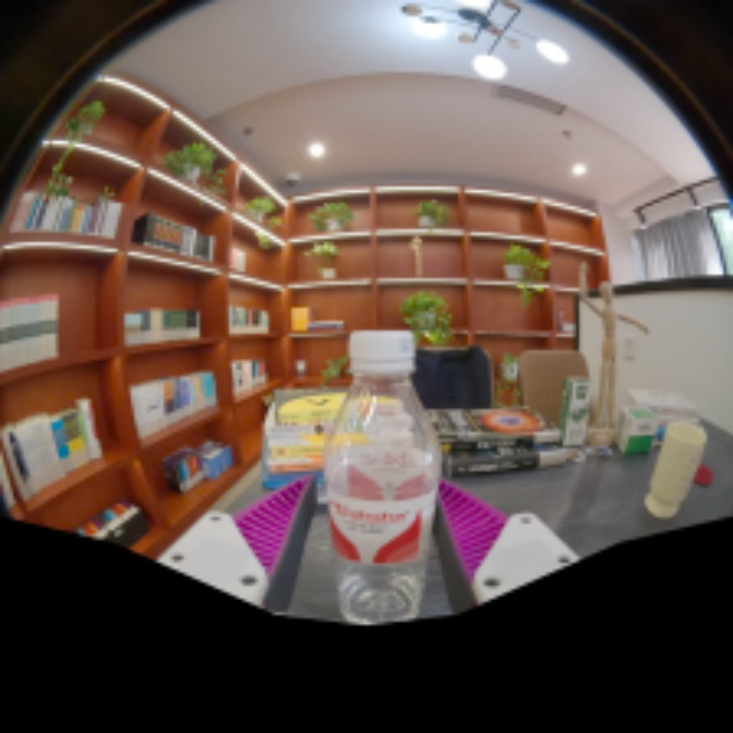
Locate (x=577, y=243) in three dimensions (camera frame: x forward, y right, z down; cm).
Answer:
(212.1, 215.3, -124.9)

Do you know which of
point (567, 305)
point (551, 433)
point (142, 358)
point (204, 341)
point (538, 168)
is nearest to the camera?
point (551, 433)

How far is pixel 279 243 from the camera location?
240.4cm

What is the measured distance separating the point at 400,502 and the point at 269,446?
0.986ft

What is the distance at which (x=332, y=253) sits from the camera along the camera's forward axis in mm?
2404

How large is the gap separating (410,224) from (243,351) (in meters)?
1.863

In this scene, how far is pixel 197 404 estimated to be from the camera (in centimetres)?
153.8

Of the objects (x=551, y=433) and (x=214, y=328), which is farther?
(x=214, y=328)

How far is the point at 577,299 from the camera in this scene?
118.7cm

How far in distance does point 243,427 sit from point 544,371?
2198 millimetres

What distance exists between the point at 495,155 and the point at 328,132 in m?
1.327

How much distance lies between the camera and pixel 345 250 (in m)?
2.502

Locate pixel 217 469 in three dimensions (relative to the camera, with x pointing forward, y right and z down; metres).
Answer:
(1.576, -0.968, 0.671)

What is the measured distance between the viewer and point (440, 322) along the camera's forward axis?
2.269 m

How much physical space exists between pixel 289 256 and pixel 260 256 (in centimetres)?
30.0

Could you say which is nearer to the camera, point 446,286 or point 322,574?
point 322,574

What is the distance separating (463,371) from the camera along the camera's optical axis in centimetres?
104.4

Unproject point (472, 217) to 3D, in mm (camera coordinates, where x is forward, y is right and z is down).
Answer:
(2294, 984, -1384)

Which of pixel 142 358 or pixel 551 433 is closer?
pixel 551 433

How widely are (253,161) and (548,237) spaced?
105.63 inches

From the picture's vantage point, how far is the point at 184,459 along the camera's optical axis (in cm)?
136.3

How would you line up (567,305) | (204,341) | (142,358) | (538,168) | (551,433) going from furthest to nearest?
1. (567,305)
2. (538,168)
3. (204,341)
4. (142,358)
5. (551,433)

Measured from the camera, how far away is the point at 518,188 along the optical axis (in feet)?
6.729
